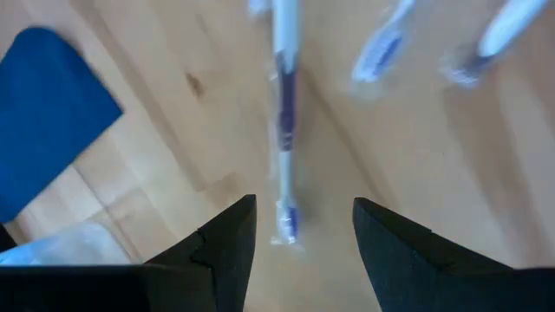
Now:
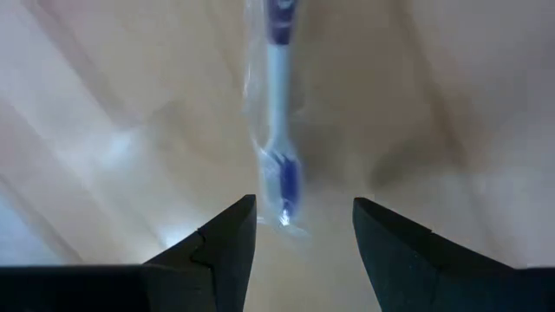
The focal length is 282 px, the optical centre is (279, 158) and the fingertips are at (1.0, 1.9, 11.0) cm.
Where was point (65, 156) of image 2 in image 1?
[157, 205]
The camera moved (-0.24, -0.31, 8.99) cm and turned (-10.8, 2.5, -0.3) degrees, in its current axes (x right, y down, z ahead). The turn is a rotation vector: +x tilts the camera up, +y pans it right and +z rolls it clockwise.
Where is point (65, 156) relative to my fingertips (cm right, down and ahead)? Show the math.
In image 1: (157, 205)
Lens distortion: small
Corrected for the turn = (157, 205) rotated by (10.8, -2.5, 0.3) degrees = (144, 151)
Parallax in x = 144 - 65 = 79 px
Pixels from centre = 144 - 279 = -135 px
Depth = (focal length * move right - pixels from centre * move ahead) / parallax = (282 * (-0.24) - (-135) * 8.99) / 79 = (-67.68 - (-1213.65)) / 79 = 1145.97 / 79 = 14.5 cm
Right of the camera ~ -11.2 cm
Down from the camera ~ -0.1 cm
From the fingertips = (right, down, depth) - fingertips = (-11.2, -0.1, 14.5) - (1.0, 1.9, 11.0) = (-12.2, -2.0, 3.5) cm
Would the fingertips close on that exact spot? no
